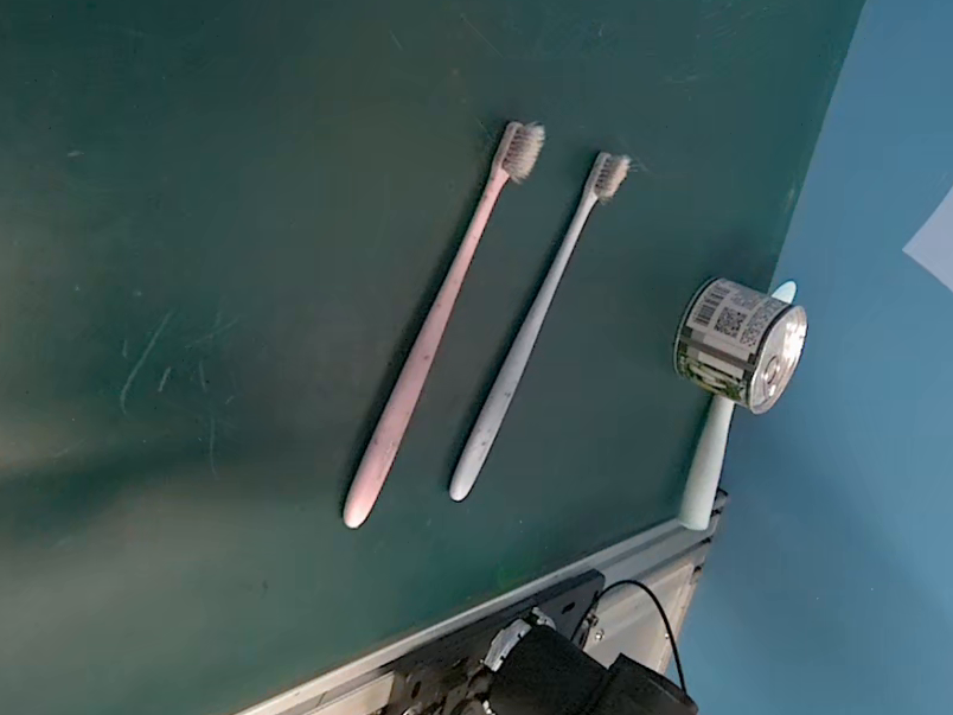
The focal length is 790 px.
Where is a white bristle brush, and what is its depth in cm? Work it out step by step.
Location: (520, 139)
Edges: (355, 526), (529, 124)
Size in pixels = √((529 - 355)² + (526 - 124)²) = 438 px
Physical size ≈ 18.4 cm
Depth = focal length · physical size / size in pixels = 790 · 18.4 / 438 = 33.2 cm
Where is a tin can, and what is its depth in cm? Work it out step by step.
Location: (741, 331)
Edges: (683, 322), (793, 366)
Size in pixels = √((793 - 683)² + (366 - 322)²) = 118 px
Physical size ≈ 8.3 cm
Depth = focal length · physical size / size in pixels = 790 · 8.3 / 118 = 55.6 cm
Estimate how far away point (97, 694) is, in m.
0.295
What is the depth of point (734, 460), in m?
0.721
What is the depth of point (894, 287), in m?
0.631
